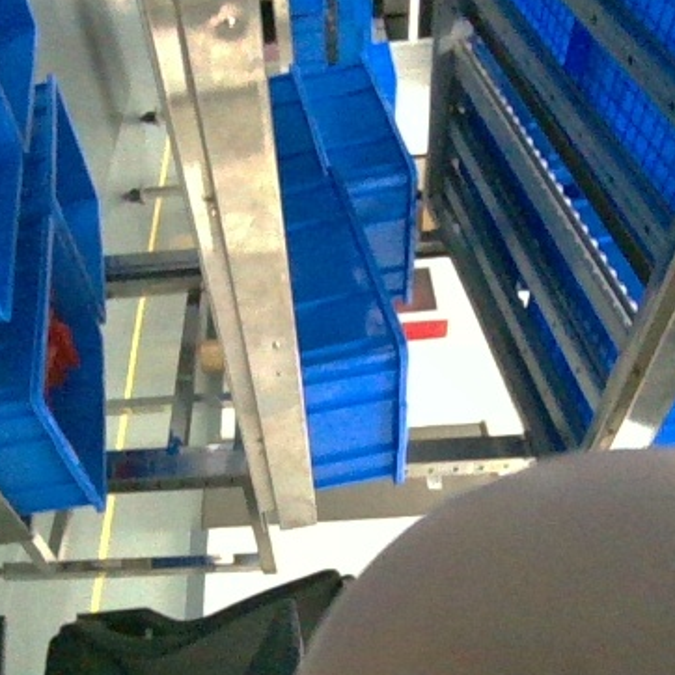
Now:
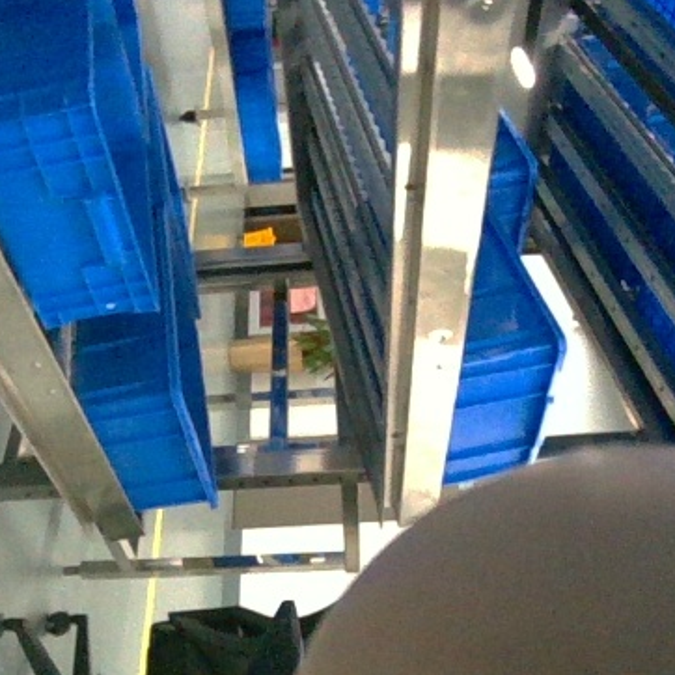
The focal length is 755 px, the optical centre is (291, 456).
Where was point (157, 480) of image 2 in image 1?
[37, 484]
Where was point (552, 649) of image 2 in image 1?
on the gripper
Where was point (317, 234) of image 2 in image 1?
hidden
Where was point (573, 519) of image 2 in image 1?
on the gripper
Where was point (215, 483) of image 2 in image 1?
[103, 487]
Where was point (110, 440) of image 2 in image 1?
out of view
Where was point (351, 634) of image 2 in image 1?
on the gripper
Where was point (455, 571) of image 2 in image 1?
on the gripper
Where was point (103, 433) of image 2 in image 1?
out of view
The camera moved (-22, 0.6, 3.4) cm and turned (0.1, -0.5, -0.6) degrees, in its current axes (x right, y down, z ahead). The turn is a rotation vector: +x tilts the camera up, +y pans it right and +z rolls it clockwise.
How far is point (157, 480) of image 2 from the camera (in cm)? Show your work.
Match in image 1: (37, 484)
Lens distortion: small
With the camera's turn undone = (37, 484) rotated by (-0.1, 0.5, 0.6) degrees = (44, 483)
Disparity in x = 44 - 157 = -113 px
Pixels from centre = 44 - 291 = -247 px
Depth = (focal length · move right - pixels from centre · move ahead) / disparity = (755 · (-22) - (-247) · 3.4) / (-113) = (-16610 - (-839.8)) / (-113) = -15770.2 / (-113) = 139.6 cm
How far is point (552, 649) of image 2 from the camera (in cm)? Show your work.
Match in image 1: it moves with the camera, so can't triangulate
Estimated depth ≈ 6.6 cm
